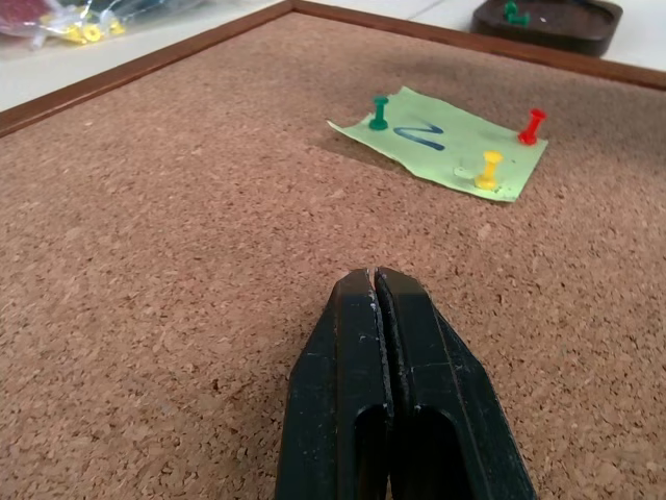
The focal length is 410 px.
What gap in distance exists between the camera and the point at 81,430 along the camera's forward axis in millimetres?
88

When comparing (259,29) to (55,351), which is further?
(259,29)

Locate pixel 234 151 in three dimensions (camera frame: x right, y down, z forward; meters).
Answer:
(-0.037, -0.037, 0.158)

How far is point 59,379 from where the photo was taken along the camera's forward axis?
96 millimetres

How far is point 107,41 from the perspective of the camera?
275 millimetres

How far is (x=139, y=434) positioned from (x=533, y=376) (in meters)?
0.091

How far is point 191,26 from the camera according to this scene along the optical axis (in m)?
0.287

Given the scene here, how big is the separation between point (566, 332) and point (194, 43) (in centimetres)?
24.8

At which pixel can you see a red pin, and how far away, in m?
(531, 125), 0.161 m

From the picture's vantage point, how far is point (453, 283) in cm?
11.5

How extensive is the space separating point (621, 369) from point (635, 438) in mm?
16

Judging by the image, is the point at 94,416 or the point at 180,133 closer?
the point at 94,416

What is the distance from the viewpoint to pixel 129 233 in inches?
5.02

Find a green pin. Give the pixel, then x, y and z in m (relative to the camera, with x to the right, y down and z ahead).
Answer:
[380,110], at (0.021, -0.058, 0.173)

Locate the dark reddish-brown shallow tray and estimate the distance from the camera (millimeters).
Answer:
(548, 23), 262 millimeters

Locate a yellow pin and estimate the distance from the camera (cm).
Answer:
(488,170), 14.7 cm

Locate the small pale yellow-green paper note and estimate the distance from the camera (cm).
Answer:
(439,139), 16.5 cm

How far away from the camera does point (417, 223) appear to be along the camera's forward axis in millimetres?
131

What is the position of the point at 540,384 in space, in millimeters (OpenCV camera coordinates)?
(49, 32, 94)

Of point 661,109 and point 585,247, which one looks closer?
point 585,247

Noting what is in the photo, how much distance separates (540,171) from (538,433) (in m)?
0.099

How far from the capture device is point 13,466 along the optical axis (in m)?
0.084
